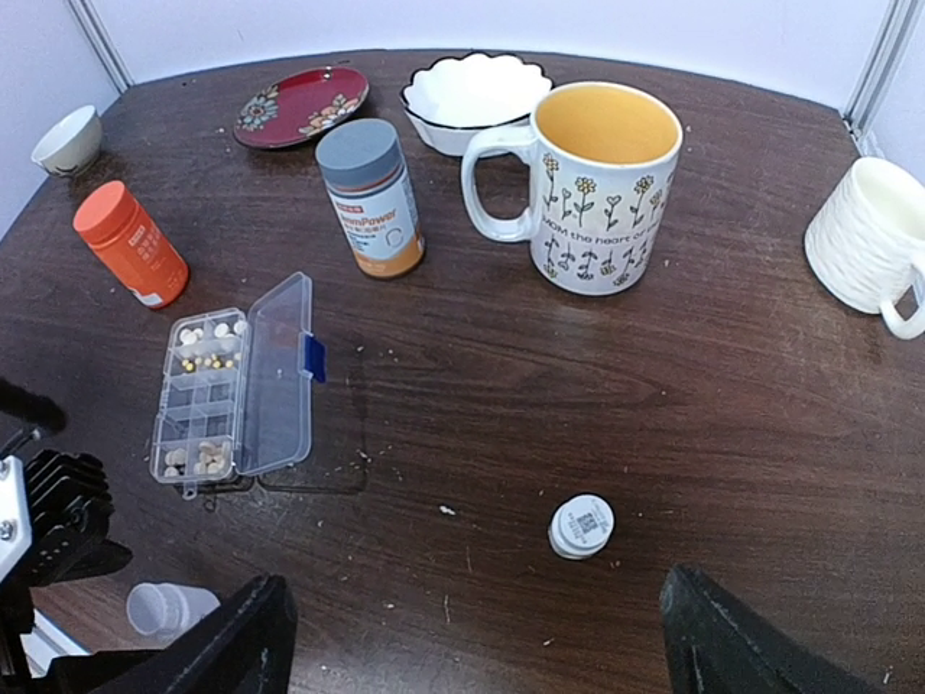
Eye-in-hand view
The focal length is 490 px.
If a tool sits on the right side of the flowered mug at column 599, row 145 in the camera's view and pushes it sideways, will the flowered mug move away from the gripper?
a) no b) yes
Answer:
a
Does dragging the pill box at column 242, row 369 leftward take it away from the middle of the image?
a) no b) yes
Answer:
b
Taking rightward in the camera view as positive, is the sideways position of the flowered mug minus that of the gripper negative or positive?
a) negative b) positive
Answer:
b
